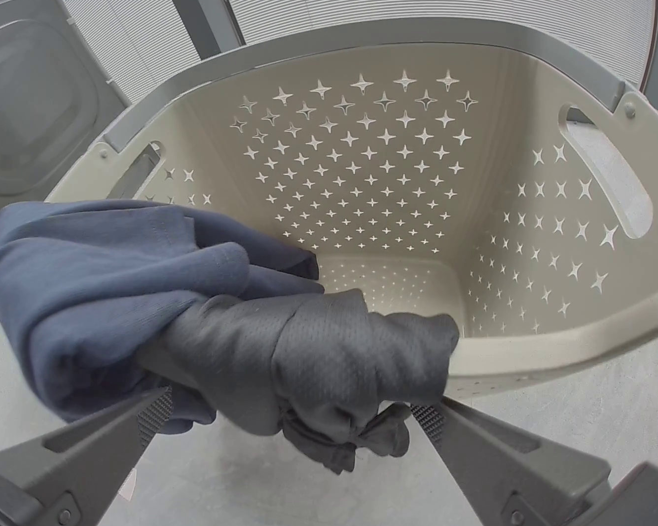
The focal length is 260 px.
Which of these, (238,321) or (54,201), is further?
(54,201)

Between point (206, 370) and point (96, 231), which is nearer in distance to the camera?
point (206, 370)

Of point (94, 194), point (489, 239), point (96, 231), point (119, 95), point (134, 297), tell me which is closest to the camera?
point (134, 297)

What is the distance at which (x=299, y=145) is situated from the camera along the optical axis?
281 mm

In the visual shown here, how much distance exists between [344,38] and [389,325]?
24.2 cm

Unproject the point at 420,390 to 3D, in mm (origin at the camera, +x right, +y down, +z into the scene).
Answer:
(27, 35, 67)

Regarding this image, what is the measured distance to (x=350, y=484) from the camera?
27.6 cm

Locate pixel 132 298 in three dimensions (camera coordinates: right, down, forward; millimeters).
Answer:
(-62, 12, 67)

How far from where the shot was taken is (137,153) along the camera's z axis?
189 millimetres

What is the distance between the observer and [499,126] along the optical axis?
21.4 cm

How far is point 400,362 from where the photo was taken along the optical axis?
6.8 cm

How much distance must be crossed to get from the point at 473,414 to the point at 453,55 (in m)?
0.261

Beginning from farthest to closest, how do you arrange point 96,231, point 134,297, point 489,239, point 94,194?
point 489,239 → point 94,194 → point 96,231 → point 134,297

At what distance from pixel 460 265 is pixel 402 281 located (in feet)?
0.307

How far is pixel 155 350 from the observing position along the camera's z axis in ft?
0.228

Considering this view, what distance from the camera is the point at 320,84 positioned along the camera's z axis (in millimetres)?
221

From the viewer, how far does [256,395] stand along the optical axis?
0.248 feet

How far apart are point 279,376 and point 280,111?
265 millimetres

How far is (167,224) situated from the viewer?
133 mm

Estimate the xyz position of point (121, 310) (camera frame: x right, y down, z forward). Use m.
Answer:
(-0.061, 0.015, 0.061)

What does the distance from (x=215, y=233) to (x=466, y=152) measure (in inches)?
10.44

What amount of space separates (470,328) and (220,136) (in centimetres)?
41.3

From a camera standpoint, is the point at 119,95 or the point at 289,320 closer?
the point at 289,320
